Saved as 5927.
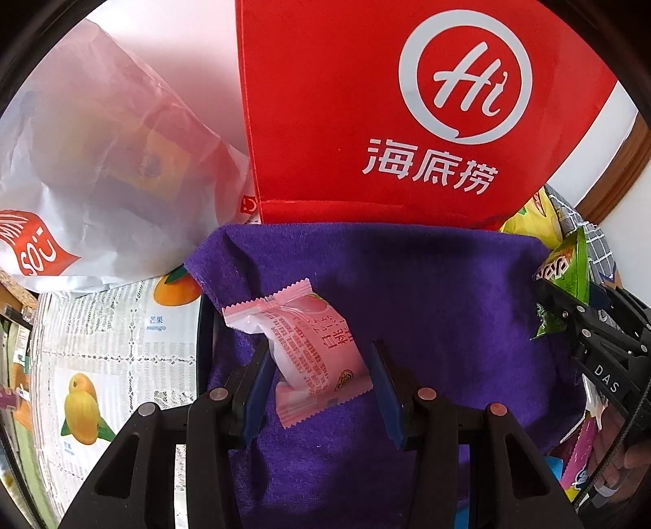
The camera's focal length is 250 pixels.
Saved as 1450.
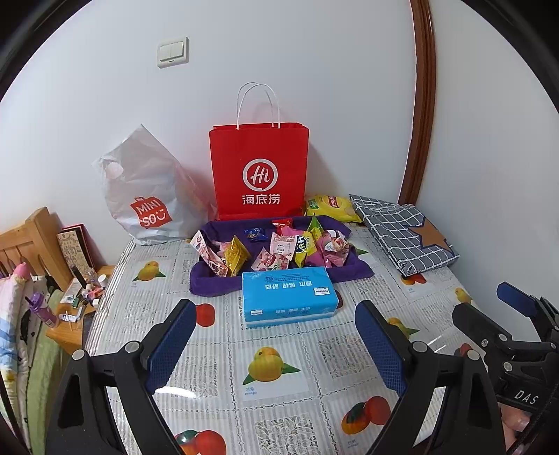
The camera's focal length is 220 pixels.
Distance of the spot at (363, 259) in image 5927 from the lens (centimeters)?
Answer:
18.9 cm or so.
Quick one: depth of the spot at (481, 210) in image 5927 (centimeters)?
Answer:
Estimated at 16.5 cm.
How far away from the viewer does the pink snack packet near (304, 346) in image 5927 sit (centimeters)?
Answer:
Maybe 9.4 cm.
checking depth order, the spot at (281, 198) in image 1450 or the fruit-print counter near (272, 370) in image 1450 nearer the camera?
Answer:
It's the fruit-print counter near (272, 370) in image 1450.
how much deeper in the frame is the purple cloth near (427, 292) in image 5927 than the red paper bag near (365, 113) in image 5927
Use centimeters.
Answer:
The purple cloth near (427, 292) in image 5927 is 8.7 cm farther back.
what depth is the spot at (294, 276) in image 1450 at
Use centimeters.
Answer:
36.6 cm.
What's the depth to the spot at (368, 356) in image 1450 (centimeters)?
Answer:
Maybe 29.8 cm.
